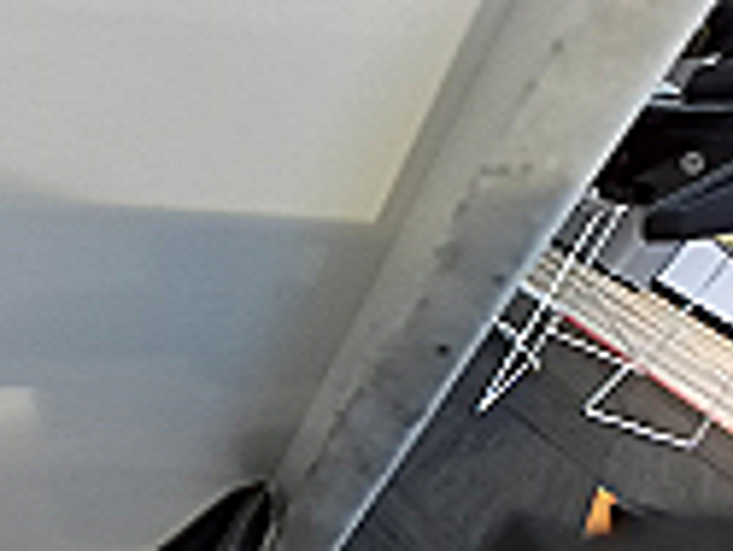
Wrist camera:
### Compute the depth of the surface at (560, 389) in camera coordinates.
2.15 m.

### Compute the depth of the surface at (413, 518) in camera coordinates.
1.34 m.

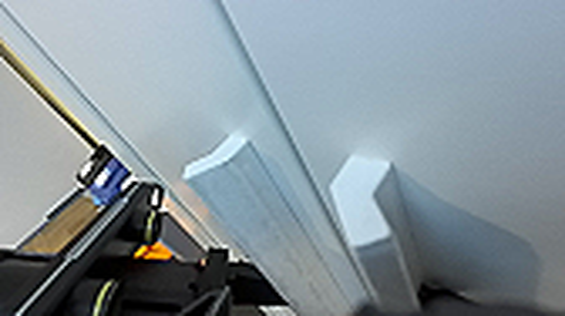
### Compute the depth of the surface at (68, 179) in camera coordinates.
1.80 m.

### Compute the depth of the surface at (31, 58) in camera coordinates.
0.31 m.

